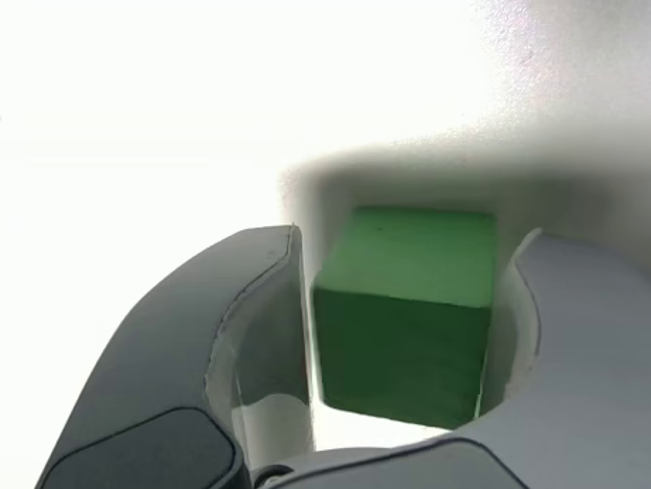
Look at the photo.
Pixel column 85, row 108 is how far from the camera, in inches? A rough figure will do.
6 inches
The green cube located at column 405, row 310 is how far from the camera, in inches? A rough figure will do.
4 inches
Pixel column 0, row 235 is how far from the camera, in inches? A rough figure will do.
8 inches
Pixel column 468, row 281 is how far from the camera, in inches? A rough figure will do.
5 inches
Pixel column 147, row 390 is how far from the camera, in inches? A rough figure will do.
3 inches
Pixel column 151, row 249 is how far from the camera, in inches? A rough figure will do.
7 inches
